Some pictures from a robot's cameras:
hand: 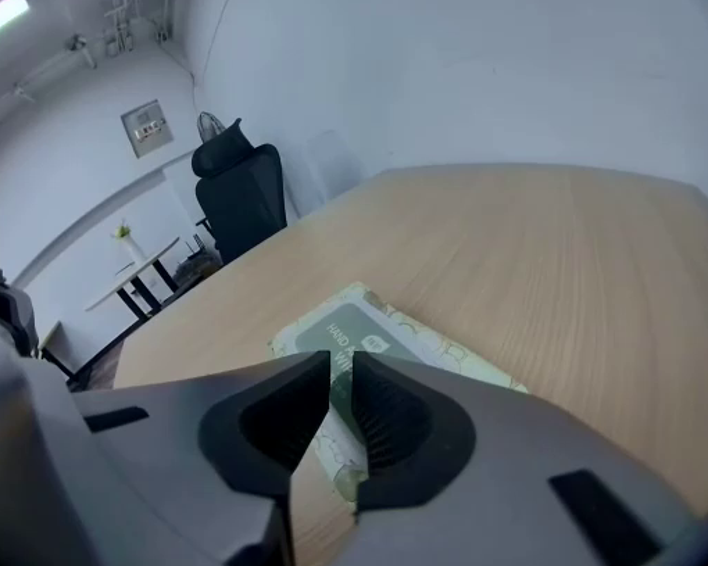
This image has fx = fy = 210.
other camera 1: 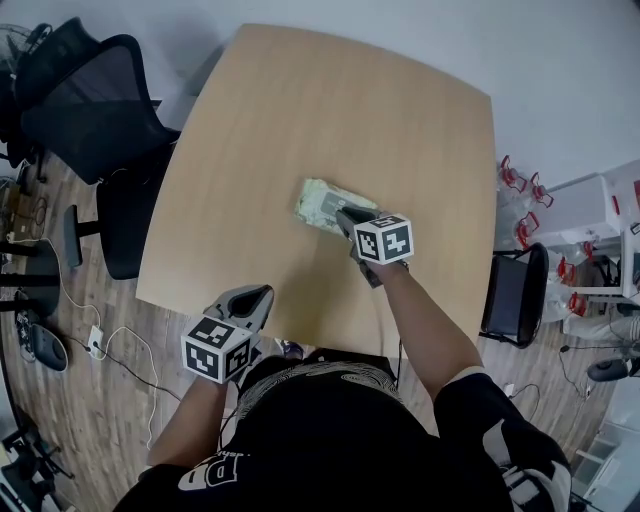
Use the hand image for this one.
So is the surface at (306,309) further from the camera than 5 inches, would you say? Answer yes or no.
yes
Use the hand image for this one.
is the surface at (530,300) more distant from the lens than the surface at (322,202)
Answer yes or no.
no
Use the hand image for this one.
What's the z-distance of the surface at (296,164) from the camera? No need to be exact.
about 48 inches
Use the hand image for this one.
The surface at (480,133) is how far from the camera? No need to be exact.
about 19 inches
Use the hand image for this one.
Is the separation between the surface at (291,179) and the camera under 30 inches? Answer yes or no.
no
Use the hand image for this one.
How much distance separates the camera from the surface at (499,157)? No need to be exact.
about 19 inches
